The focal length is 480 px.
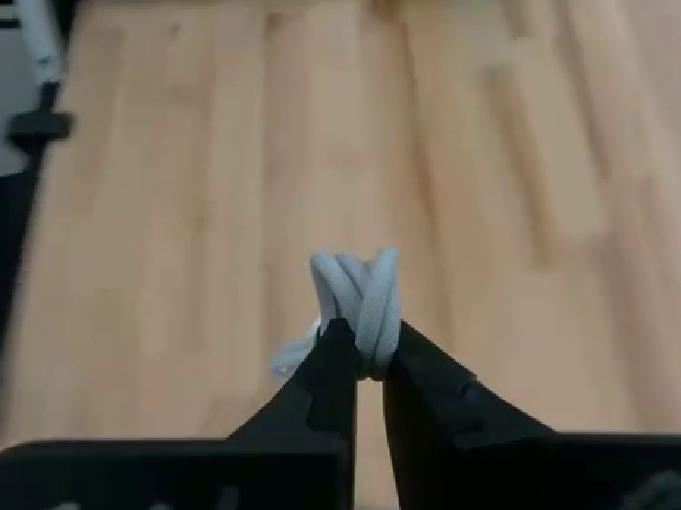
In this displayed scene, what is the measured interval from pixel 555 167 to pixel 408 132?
0.405 feet

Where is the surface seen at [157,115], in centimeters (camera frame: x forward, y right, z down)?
(42.2, -16.4, -12.6)

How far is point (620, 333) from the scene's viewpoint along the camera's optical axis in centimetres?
34.2

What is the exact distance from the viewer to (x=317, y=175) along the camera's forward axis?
15.57 inches

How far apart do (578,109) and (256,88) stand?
0.285m

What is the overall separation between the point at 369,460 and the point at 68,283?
0.261 m

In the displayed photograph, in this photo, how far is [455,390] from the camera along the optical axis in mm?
72

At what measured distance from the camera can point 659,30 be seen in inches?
17.69

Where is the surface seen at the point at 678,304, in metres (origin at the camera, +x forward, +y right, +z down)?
(0.350, 0.245, 0.036)

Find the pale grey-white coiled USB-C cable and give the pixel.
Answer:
[355, 301]

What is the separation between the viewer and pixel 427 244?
1.216ft

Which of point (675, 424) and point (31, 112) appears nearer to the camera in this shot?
point (675, 424)

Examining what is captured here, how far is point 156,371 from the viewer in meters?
0.335

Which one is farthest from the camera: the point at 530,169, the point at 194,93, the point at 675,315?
the point at 194,93

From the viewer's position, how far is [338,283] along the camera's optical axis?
11.9 cm

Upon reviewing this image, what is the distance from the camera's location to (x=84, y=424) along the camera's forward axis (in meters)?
0.321

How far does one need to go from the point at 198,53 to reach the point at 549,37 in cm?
33.0
